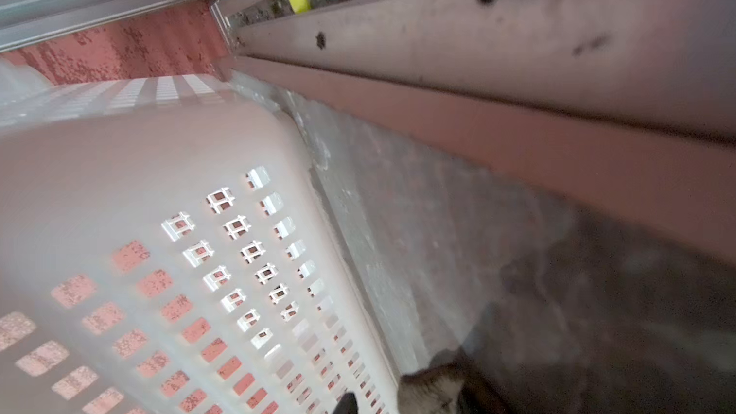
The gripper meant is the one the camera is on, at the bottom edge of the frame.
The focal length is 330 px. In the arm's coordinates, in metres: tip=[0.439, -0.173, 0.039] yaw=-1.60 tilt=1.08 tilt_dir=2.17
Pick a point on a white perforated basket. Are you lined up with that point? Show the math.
White perforated basket: at (143, 196)
Spot straight below the gripper: (436, 383)
Offset right in the image: about -0.081 m
Offset up in the image: about 0.032 m
Image right, in the arm's axes = (cos(yaw), sin(yaw)) = (cos(-1.60), sin(-1.60)) = (-0.029, -1.000)
Image up, in the arm's axes = (-sin(yaw), cos(yaw)) = (1.000, -0.029)
Move = offset right * image right + offset up * image up = -0.081 * (-0.029, -1.000) + 0.032 * (1.000, -0.029) = (0.034, 0.080) m
New position = tip + move = (0.439, -0.173) + (0.034, 0.080) = (0.473, -0.093) m
Length of the move = sqrt(0.034^2 + 0.080^2) = 0.087 m
Lined up (within 0.02 m)? 0.087 >= 0.02, so no
